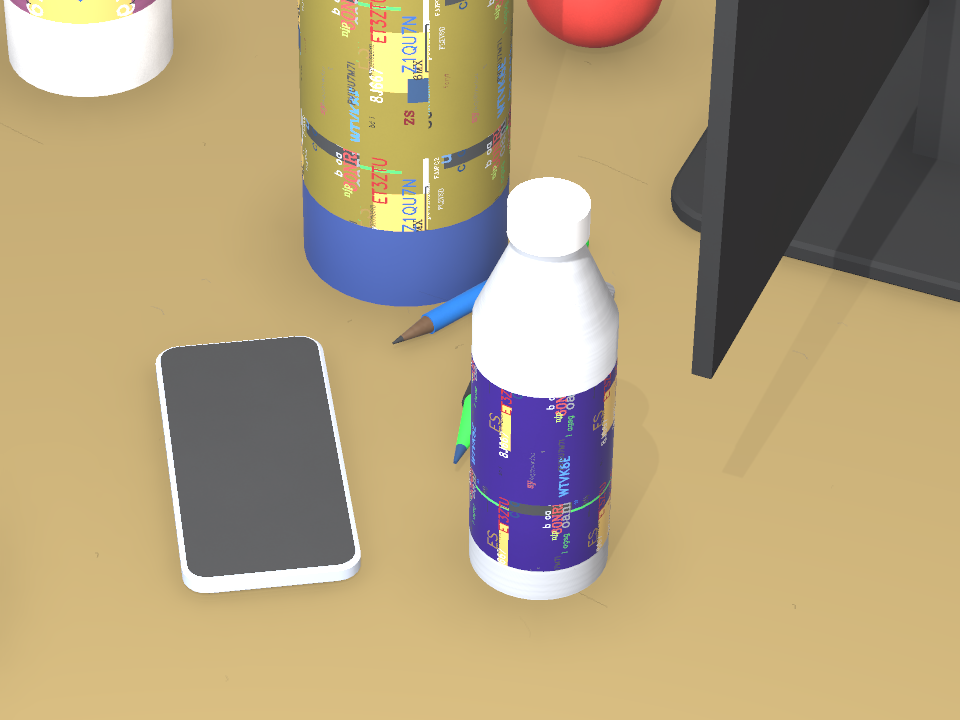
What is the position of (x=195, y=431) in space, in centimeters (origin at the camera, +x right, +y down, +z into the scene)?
(-11.4, 2.9, 140.5)

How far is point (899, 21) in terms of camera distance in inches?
57.53

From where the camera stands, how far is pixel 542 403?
1.281 meters

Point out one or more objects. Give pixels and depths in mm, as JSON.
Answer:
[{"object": "bottle", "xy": [543, 402], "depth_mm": 1280}]

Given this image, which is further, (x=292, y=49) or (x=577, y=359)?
(x=292, y=49)

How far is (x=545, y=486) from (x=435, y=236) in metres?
0.186

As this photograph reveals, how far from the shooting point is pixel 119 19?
1.572 metres

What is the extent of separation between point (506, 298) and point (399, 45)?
0.169 metres

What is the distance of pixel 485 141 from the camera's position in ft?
4.737

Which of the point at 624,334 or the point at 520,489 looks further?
the point at 624,334

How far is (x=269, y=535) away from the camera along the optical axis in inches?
53.47

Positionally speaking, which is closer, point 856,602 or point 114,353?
point 856,602

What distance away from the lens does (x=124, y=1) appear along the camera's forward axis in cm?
156.7

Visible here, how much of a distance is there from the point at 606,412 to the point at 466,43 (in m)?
0.186

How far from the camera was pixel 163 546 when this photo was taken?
1365mm

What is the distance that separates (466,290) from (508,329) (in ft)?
0.716

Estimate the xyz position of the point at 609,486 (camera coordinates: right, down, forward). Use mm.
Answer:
(49, 48, 1332)

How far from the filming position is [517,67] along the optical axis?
1616 millimetres
